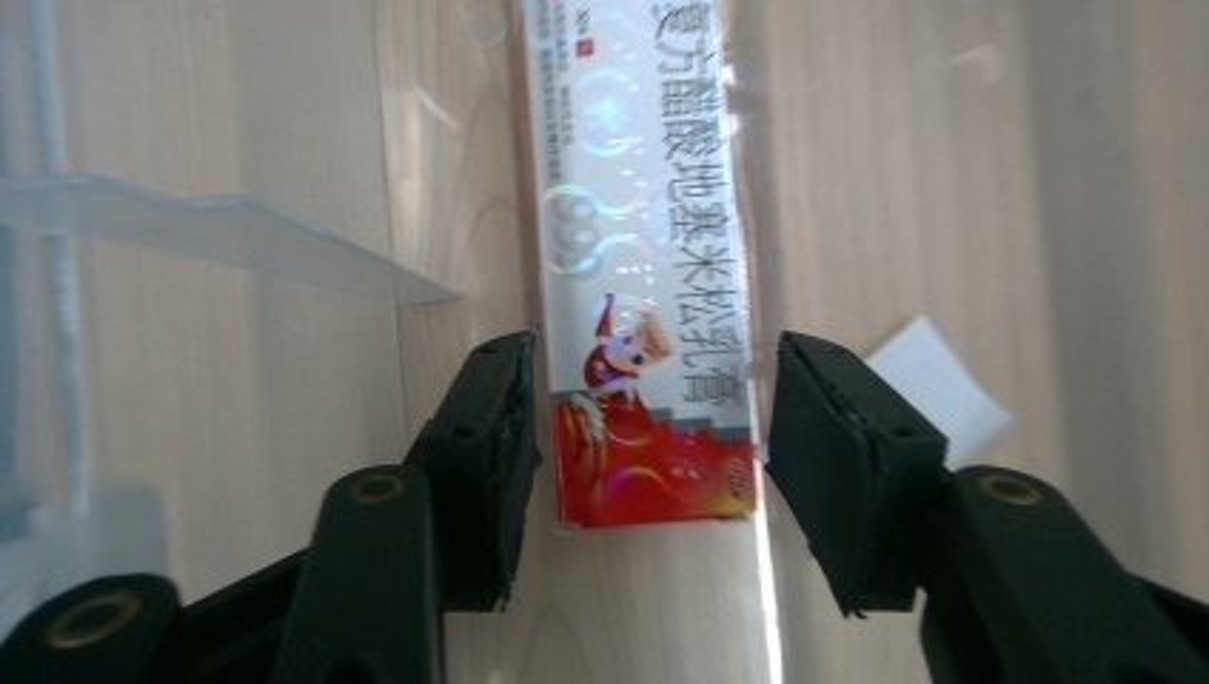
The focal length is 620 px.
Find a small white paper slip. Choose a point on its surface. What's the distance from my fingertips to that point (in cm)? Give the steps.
Where the fingertips would meet: at (652, 389), depth: about 11.2 cm
Small white paper slip: at (916, 363), depth: about 14.6 cm
Forward = object depth - fingertip depth = 14.6 - 11.2 = 3.4 cm
Right of the fingertips: about 6.6 cm
Down from the fingertips: about -0.4 cm
Total distance = sqrt(forward^2 + right^2 + down^2) = sqrt(3.4^2 + 6.6^2 + (-0.4)^2) = 7.4 cm
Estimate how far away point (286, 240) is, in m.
0.15
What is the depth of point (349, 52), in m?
0.15
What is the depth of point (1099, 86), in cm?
14.8
